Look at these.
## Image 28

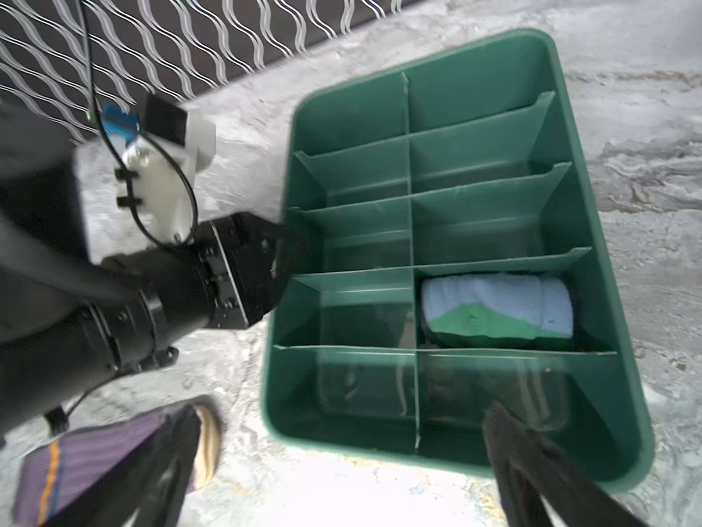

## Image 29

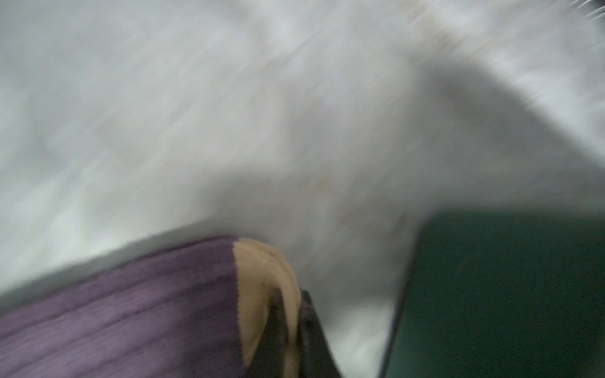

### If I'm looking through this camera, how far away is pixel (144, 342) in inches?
2.8

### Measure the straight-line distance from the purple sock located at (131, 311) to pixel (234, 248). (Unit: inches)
1.5

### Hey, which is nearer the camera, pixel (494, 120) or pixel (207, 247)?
pixel (207, 247)

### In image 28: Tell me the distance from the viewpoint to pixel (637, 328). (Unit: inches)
9.1

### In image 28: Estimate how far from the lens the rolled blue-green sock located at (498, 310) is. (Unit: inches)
8.2

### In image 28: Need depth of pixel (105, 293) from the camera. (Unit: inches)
5.2

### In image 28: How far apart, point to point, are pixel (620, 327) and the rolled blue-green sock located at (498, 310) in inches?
2.4

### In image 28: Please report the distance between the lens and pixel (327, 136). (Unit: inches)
12.8

